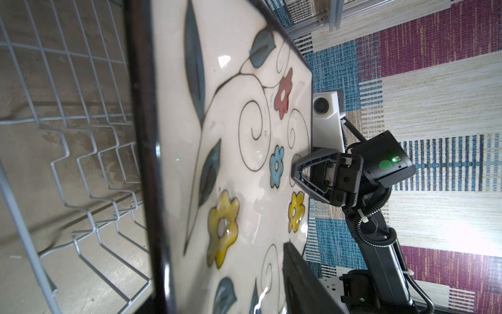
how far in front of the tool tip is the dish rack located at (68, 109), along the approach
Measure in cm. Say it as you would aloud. Eighteen centimetres
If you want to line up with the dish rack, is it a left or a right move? Left
